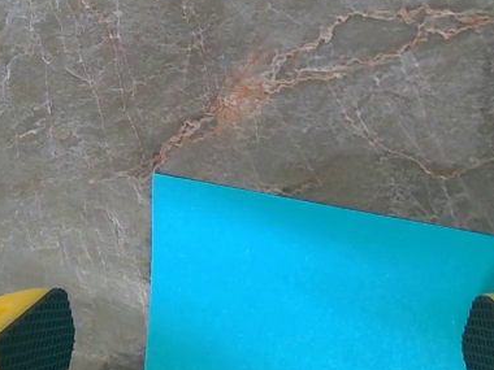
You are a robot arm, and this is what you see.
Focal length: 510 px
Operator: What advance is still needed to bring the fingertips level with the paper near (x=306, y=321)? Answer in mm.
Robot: About 12 millimeters, forward only.
